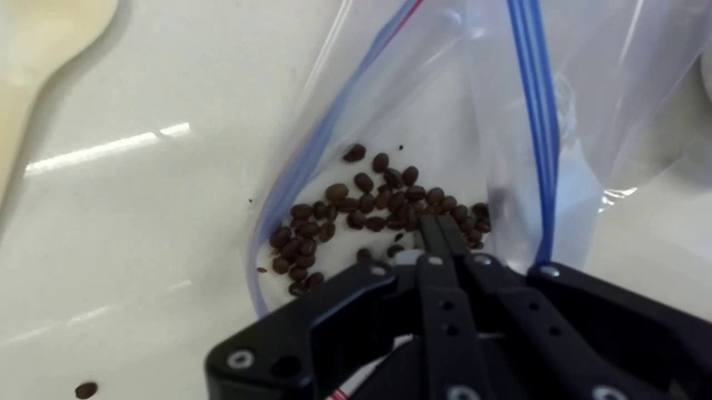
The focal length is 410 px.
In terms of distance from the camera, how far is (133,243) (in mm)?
176

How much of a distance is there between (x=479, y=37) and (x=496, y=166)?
66 millimetres

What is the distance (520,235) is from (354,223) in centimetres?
10.4

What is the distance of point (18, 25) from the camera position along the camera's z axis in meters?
0.140

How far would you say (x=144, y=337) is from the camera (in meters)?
0.191

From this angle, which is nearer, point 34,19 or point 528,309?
point 528,309

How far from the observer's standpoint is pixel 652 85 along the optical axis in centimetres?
22.6

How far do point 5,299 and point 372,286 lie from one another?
161 millimetres

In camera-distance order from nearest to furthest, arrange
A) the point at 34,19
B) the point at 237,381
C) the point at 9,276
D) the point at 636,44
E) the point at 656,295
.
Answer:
the point at 237,381, the point at 34,19, the point at 9,276, the point at 636,44, the point at 656,295

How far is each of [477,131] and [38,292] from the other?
0.211 meters

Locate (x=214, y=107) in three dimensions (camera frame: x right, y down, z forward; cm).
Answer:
(-5.9, -3.8, 16.7)

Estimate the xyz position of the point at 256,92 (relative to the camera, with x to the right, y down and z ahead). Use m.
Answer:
(-0.043, -0.045, 0.170)

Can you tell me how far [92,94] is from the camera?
0.154 meters

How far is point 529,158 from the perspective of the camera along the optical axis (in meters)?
0.222

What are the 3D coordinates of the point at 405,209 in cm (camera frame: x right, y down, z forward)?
(2.4, 0.4, 20.7)

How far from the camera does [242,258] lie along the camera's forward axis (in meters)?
0.193

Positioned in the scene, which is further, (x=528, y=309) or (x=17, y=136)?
(x=17, y=136)

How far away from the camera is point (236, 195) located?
0.182 m

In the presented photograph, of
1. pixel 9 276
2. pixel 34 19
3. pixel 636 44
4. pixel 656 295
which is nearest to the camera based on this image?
pixel 34 19

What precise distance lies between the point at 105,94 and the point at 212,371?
0.125 m

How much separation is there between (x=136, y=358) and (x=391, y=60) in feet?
0.600

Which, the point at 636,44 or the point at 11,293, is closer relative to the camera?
the point at 11,293

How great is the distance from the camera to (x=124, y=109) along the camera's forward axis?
158 mm
